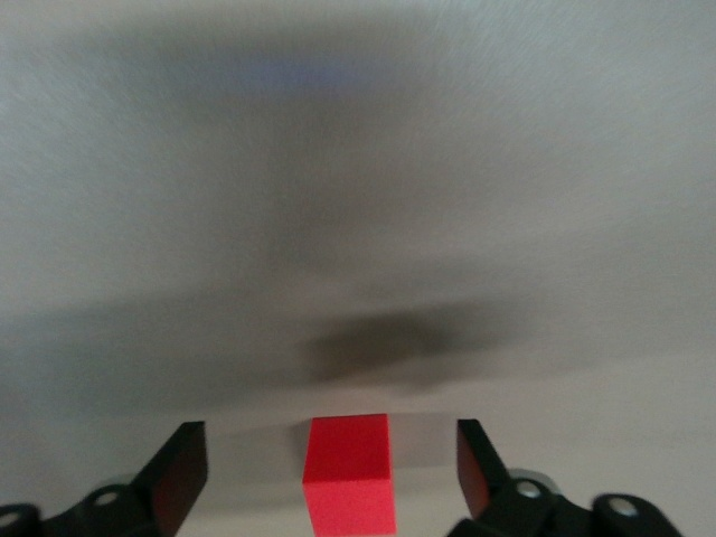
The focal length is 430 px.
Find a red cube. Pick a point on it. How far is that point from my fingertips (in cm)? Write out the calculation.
Where the fingertips would meet: at (332, 427), depth ≈ 16.4 cm
Red cube: at (349, 472), depth ≈ 17.4 cm
Forward = object depth − fingertip depth = 17.4 − 16.4 = 1.0 cm
Right of the fingertips ≈ 0.6 cm
Down from the fingertips ≈ 2.2 cm
Total distance = √(forward² + right² + down²) = √(1.0² + 0.6² + 2.2²) = 2.5 cm
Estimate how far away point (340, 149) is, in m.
0.14
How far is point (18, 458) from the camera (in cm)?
21.6
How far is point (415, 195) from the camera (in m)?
0.15
